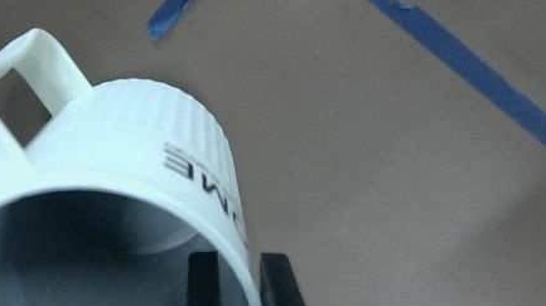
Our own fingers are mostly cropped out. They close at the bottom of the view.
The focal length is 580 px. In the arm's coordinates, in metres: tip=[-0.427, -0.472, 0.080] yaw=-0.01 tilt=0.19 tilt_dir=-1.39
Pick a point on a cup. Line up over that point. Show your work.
Cup: at (80, 231)
Spot straight below the gripper: (236, 291)
Offset right in the picture ≈ -0.054 m
Offset up in the picture ≈ -0.019 m, after correcting for the viewing angle (in raw pixels, the point is above the landing spot)
Picture right, in the arm's axes = (cos(yaw), sin(yaw)) = (cos(-0.01), sin(-0.01)) = (1.000, -0.010)
Picture up, in the arm's axes = (-sin(yaw), cos(yaw)) = (0.010, 1.000)
Move = offset right * picture right + offset up * picture up = -0.054 * (1.000, -0.010) + (-0.019) * (0.010, 1.000) = (-0.054, -0.018) m
Goal = tip + move = (-0.427, -0.472) + (-0.054, -0.018) = (-0.481, -0.490) m
Distance to move = sqrt((-0.054)^2 + (-0.018)^2) = 0.057 m
Lined up before moving (within 0.02 m)? 0.057 >= 0.02, so no
